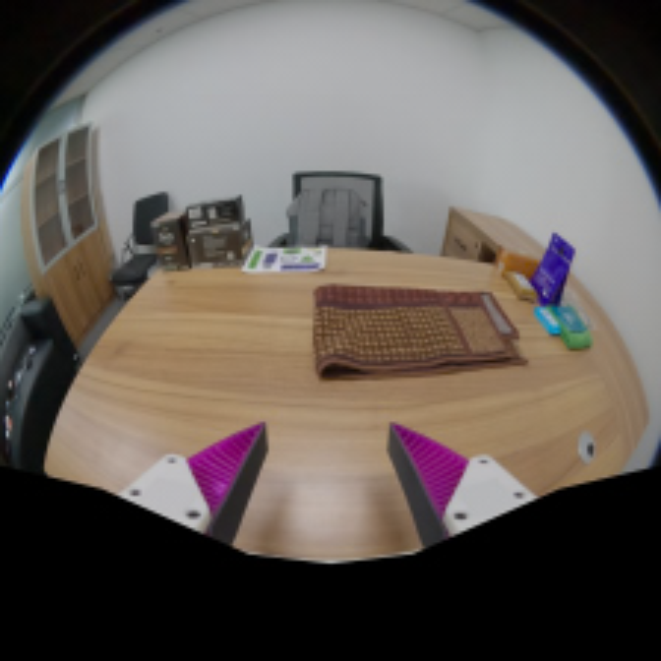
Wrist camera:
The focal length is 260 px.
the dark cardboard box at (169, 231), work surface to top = 14.5 cm
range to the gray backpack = 96.9 cm
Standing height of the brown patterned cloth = 2.8 cm
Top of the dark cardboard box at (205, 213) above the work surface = 16.0 cm
